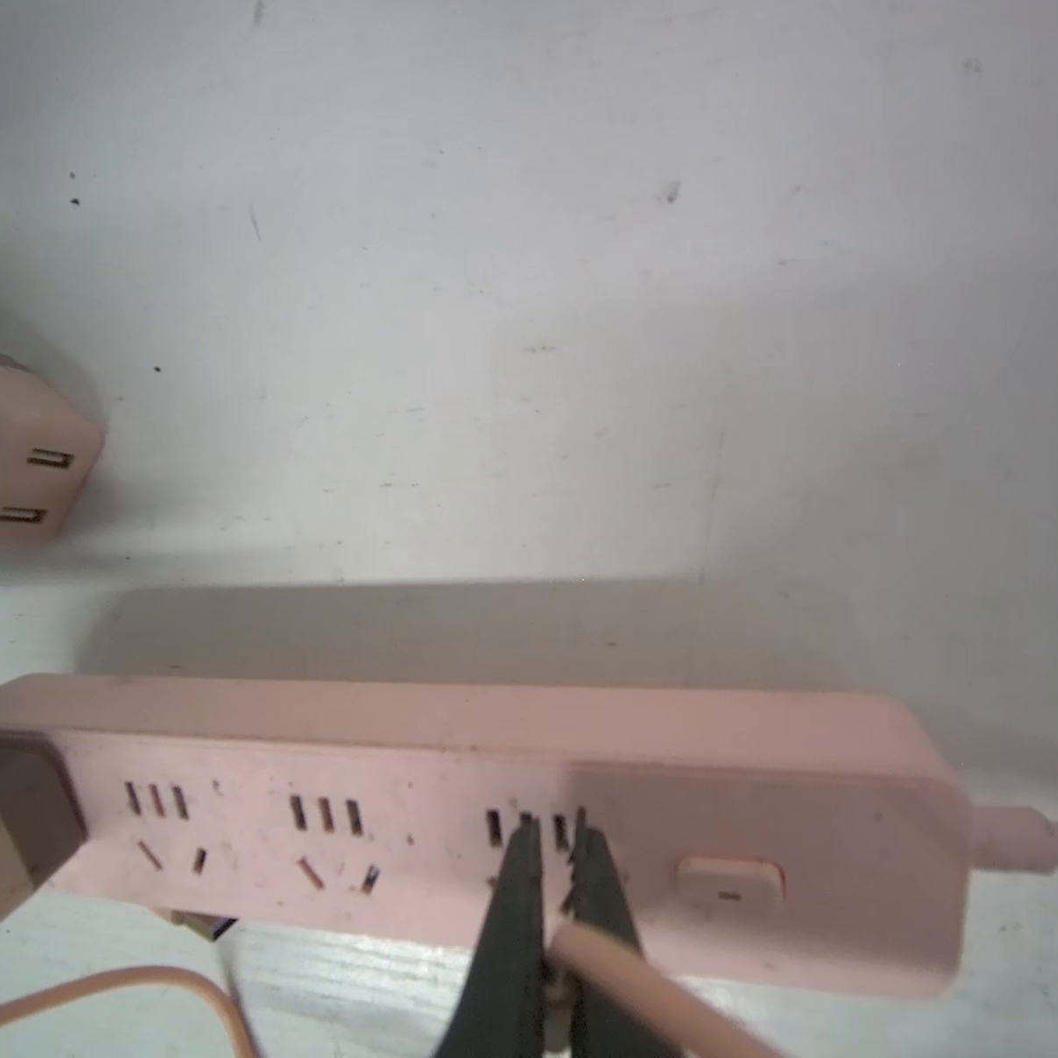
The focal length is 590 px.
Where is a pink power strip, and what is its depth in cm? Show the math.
Pixel: (322, 806)
Edge pixels: (67, 771), (971, 853)
Span in the image = sqrt((971 - 67)^2 + (853 - 771)^2) = 908 px
Actual span: about 17.9 cm
Depth = focal length * actual span / span in the image = 590 * 17.9 / 908 = 11.6 cm
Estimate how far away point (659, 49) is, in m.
0.151
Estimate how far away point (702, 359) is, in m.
0.143
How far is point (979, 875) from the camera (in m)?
0.124
